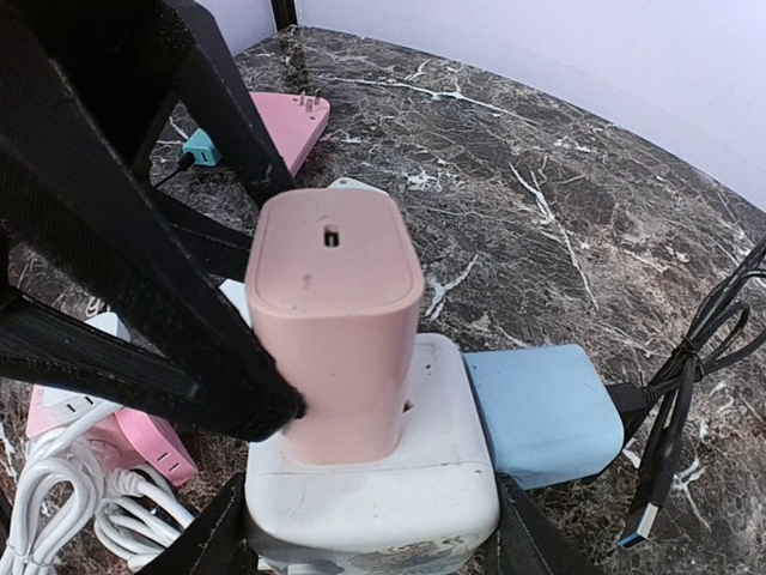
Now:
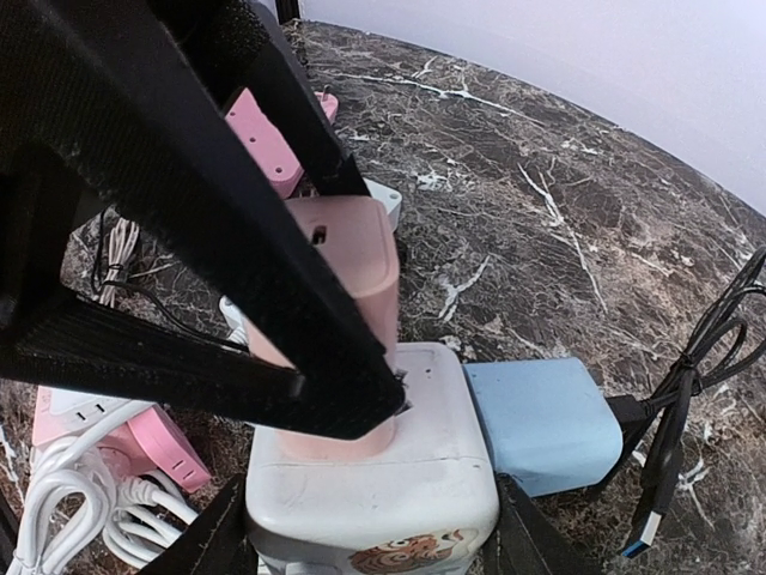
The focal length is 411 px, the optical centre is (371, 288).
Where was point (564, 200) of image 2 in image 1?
[555, 198]
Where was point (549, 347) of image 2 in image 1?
[538, 345]
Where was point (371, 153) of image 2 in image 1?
[362, 155]
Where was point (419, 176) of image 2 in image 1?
[409, 177]
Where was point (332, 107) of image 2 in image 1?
[323, 110]
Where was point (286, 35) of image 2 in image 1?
[282, 41]
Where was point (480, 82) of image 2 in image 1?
[473, 83]
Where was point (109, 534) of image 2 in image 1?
[100, 527]
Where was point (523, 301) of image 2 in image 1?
[512, 298]
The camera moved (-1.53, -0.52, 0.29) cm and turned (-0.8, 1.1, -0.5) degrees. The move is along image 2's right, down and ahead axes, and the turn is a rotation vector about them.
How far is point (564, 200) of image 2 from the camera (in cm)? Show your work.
In image 1: (555, 198)
Lens distortion: too large to triangulate
Estimated depth ~ 35.0 cm
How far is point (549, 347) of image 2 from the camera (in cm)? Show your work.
In image 1: (538, 345)
Lens distortion: too large to triangulate
Estimated depth ~ 27.6 cm
